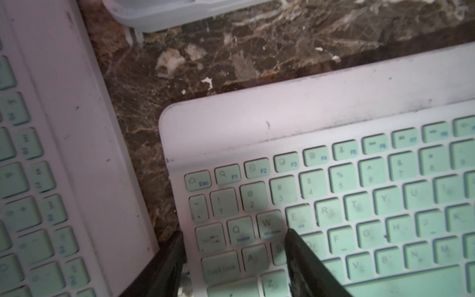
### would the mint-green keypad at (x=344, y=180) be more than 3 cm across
no

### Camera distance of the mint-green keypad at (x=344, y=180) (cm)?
8.8 cm

